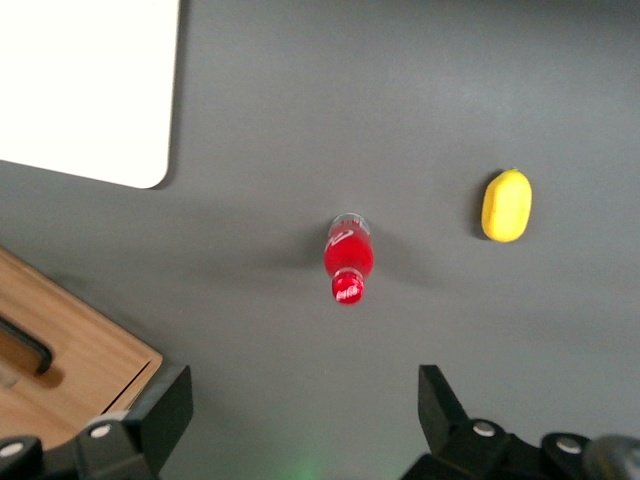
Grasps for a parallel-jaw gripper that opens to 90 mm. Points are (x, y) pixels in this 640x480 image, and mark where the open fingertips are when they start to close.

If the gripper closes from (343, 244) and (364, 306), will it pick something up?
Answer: Yes

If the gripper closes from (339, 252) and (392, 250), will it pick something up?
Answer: No

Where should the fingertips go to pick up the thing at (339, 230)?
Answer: [[321, 271], [373, 270]]

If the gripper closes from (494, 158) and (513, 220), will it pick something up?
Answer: No

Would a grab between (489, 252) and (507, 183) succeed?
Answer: No

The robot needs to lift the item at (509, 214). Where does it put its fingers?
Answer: [[466, 208], [536, 205]]

